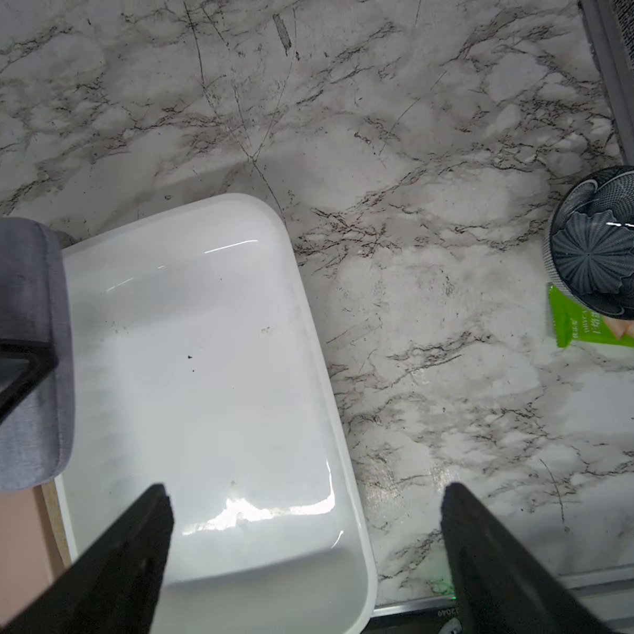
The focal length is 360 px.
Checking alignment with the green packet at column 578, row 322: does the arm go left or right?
right
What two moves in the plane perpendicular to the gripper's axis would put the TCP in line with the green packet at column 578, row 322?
right: 9.6 in / down: 2.6 in
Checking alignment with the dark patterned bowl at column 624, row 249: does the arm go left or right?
right
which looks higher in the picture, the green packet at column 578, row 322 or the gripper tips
the green packet at column 578, row 322
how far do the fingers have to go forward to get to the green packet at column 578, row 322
8.9 in
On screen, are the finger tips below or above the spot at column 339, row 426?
below
